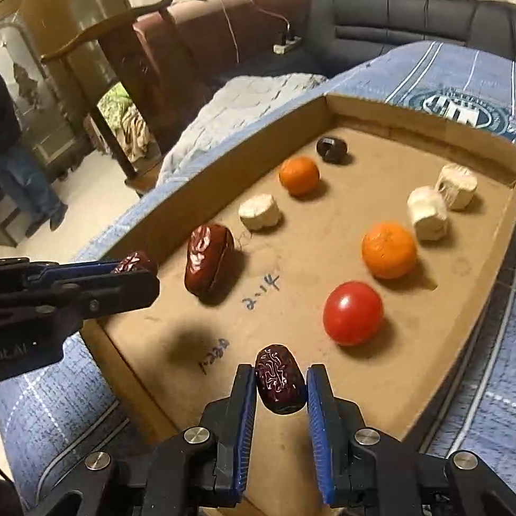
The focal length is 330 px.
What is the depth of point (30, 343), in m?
0.082
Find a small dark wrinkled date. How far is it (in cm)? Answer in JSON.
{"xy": [280, 384], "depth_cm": 11.6}
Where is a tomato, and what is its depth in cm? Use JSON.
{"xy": [354, 312], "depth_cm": 14.5}
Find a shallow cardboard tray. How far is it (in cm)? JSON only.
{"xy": [169, 358], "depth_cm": 18.0}
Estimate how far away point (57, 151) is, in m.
2.299
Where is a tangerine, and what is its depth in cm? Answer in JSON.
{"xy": [389, 253], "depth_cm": 16.3}
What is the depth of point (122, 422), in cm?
16.1
